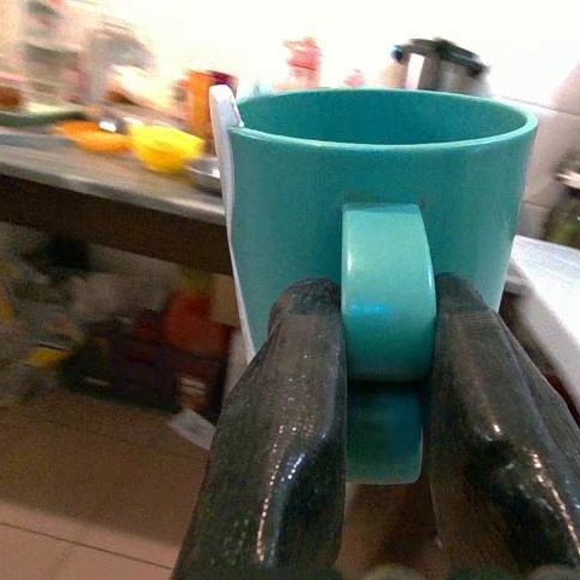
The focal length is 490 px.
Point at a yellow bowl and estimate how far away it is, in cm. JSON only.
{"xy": [164, 150], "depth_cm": 73.6}
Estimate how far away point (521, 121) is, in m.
0.13
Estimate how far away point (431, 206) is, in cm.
9.6
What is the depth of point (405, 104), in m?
0.16
